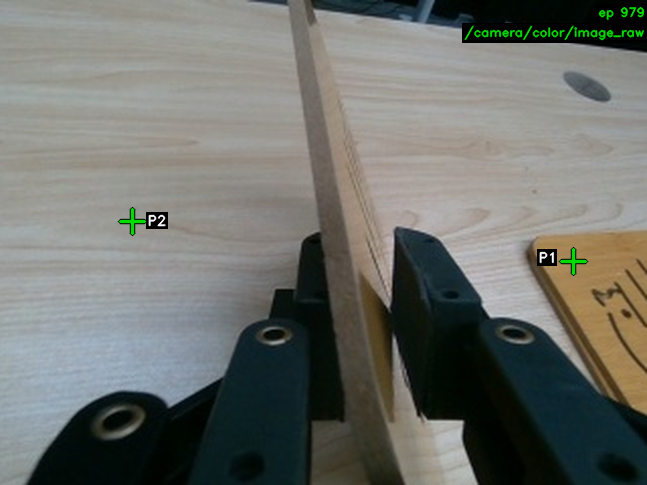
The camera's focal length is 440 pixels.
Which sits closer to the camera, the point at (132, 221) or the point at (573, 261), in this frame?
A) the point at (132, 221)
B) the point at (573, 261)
A) the point at (132, 221)
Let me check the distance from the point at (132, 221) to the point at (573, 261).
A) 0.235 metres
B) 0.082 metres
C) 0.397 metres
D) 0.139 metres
A) 0.235 metres
